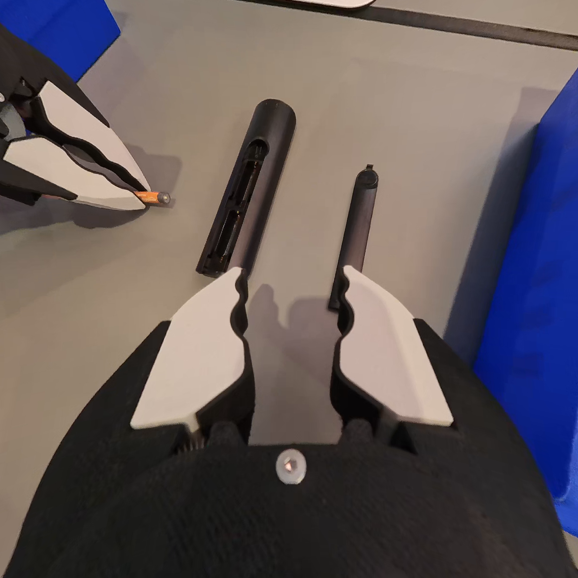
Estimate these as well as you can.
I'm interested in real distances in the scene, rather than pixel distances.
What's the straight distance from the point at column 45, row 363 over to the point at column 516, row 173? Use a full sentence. Going straight from the point at column 45, row 363 to the point at column 516, row 173 covers 41.7 centimetres.
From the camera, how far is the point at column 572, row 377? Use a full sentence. From the look of it, the point at column 572, row 377 is 8.5 centimetres from the camera.
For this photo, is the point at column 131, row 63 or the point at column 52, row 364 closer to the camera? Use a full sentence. Of the point at column 52, row 364 and the point at column 131, row 63, the one nearer the lens is the point at column 52, row 364.
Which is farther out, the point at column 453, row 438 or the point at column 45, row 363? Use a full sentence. Seen from the camera, of the point at column 453, row 438 and the point at column 45, row 363 the further one is the point at column 45, row 363.
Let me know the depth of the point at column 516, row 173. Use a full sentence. In camera coordinates, the point at column 516, row 173 has a depth of 20.7 centimetres.
